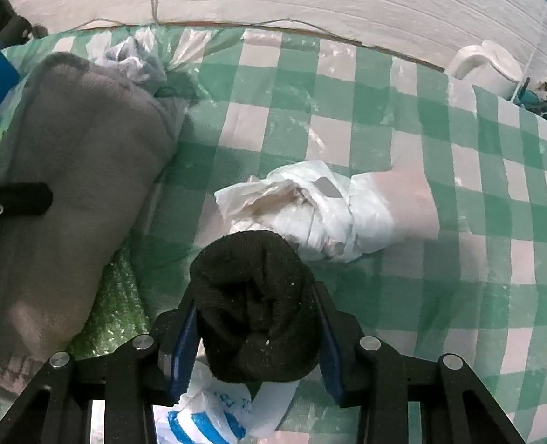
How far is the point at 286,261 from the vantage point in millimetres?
93

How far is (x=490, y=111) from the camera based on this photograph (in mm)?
186

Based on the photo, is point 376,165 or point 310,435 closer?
point 310,435

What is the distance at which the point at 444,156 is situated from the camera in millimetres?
186

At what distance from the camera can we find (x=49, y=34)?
702 mm

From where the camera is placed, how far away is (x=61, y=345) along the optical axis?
0.392ft

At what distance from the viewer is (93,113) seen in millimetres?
130

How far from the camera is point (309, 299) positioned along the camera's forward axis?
9.5 cm

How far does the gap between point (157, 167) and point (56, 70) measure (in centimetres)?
9.3

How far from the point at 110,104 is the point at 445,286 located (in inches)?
9.33

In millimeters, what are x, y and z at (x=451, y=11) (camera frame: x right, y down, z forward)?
(442, -500, 452)

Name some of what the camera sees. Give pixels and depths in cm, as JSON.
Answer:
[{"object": "blue-striped white bag", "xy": [204, 423], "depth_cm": 9.9}, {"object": "crumpled white plastic bag", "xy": [316, 209], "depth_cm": 13.3}, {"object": "rolled black sock", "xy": [255, 306], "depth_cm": 9.3}]

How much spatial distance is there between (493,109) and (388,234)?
180 mm

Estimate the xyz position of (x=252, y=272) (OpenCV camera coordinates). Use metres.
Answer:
(-0.007, 0.017, 0.093)

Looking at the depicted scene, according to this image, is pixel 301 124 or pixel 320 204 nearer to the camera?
pixel 320 204

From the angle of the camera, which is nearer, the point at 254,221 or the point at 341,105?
the point at 254,221

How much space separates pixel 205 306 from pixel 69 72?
15.2cm

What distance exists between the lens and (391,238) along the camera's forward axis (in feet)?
0.453
